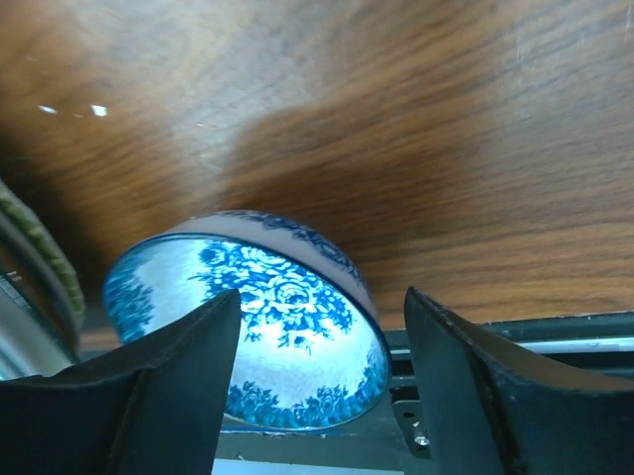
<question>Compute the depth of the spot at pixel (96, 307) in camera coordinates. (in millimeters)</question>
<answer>I'd estimate 266 mm.</answer>
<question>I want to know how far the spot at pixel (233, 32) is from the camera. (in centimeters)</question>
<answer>I'd estimate 13.8 cm.</answer>
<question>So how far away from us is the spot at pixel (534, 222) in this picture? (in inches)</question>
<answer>6.2 in or so.</answer>
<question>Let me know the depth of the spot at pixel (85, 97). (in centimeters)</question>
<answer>Around 16.7 cm.</answer>
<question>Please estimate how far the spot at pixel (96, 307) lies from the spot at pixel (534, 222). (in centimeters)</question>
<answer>Estimated: 27.0 cm.</answer>
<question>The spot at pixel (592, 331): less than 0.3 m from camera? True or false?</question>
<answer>true</answer>
